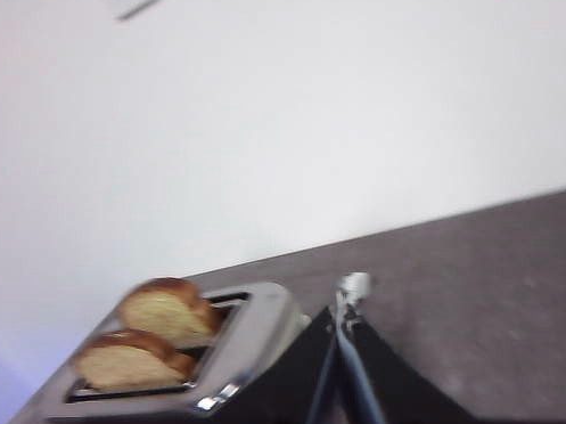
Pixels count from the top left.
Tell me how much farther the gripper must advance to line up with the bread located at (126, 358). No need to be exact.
roughly 24 centimeters
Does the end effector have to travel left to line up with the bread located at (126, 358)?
yes
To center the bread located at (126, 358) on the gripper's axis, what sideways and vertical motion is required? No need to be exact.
18 centimeters left / 19 centimeters down
